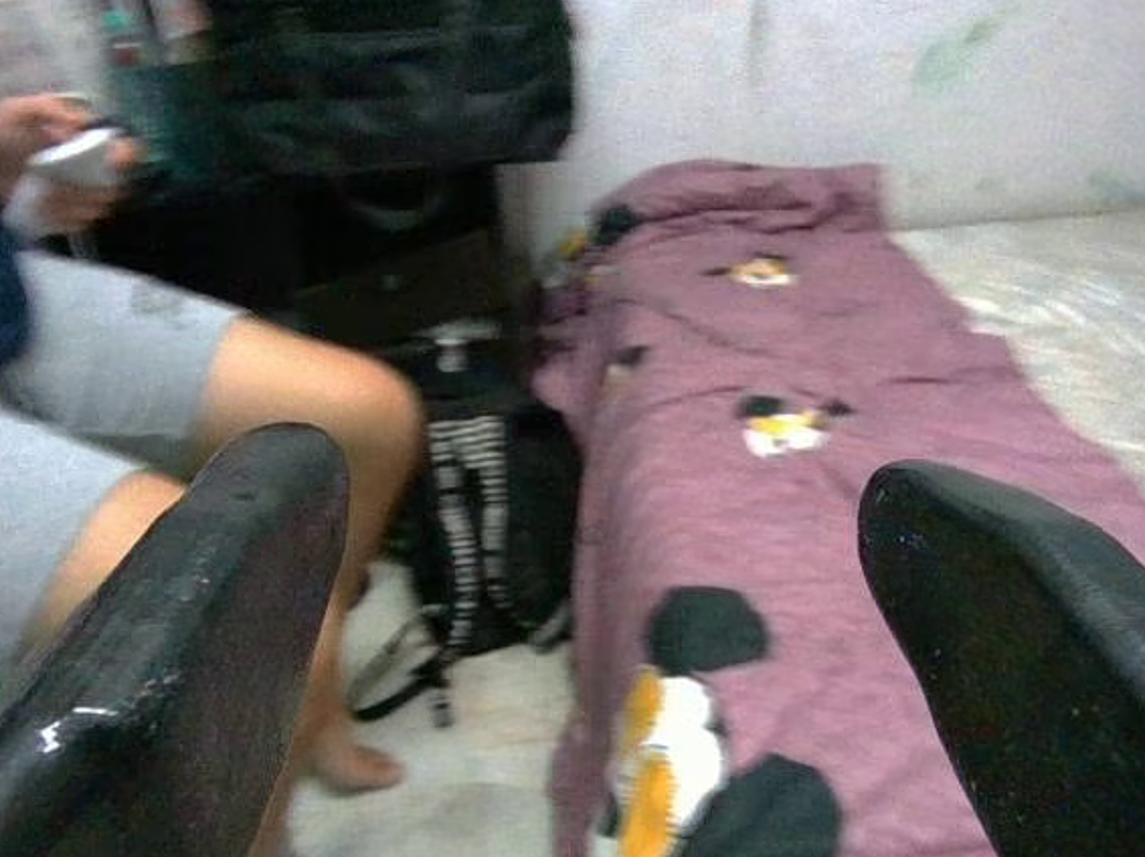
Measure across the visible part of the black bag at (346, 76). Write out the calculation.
Physical span ≈ 42.9 cm
Endpoints: (216, 90), (568, 53)
Span in pixels = √((568 - 216)² + (90 - 53)²) = 354 px
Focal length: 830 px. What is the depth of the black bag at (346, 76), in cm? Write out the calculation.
Depth = focal length × physical span / span in pixels = 830 × 42.9 / 354 = 100.6 cm
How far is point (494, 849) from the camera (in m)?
0.919
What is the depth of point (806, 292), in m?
1.137
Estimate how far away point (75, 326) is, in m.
0.676
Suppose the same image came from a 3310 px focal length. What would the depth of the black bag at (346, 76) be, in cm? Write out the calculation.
Depth = focal length × physical span / span in pixels = 3310 × 42.9 / 354 = 401.1 cm
